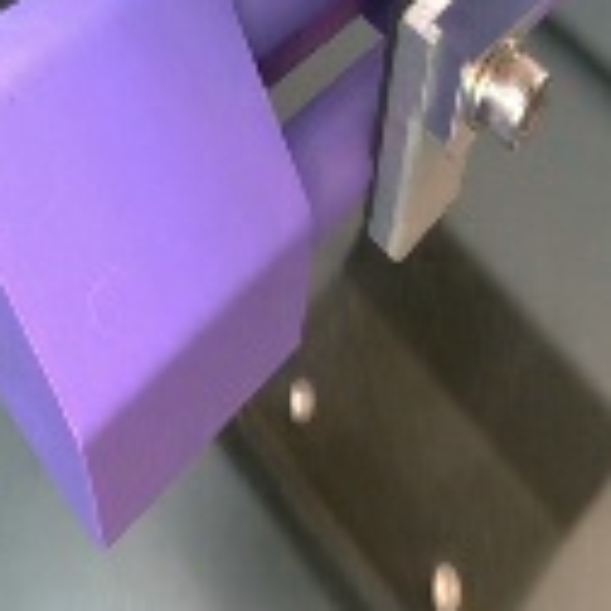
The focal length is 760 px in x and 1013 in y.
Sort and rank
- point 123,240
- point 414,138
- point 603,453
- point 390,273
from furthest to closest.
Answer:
point 390,273 > point 603,453 > point 414,138 > point 123,240

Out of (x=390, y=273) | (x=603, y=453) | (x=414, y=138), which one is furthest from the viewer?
(x=390, y=273)

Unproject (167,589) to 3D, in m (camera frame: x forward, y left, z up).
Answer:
(0.291, 0.053, -0.081)

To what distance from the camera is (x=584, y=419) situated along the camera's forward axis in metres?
0.283

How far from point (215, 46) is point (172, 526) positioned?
8.32 inches

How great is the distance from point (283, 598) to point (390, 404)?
71 millimetres

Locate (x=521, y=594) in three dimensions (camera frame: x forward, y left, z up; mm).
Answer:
(285, -79, -79)

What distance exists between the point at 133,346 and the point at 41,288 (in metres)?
0.014

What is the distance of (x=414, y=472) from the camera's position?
11.81 inches

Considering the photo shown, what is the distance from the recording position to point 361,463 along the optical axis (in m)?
0.301

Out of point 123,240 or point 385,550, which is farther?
point 385,550

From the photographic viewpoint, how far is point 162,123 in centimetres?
10.7

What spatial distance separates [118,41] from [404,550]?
0.217 m

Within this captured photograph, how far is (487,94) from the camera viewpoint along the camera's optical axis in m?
0.113

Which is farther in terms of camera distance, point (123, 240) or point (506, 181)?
point (506, 181)

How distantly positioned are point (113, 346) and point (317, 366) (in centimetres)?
21.7

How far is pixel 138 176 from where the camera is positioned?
0.342 feet

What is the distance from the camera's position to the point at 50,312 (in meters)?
0.096

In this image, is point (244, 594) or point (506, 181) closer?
point (244, 594)

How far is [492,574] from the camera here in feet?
0.943

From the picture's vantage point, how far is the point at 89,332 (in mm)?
98

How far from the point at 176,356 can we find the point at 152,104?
2.7 cm

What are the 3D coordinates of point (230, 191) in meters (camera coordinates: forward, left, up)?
(0.113, 0.011, 0.013)
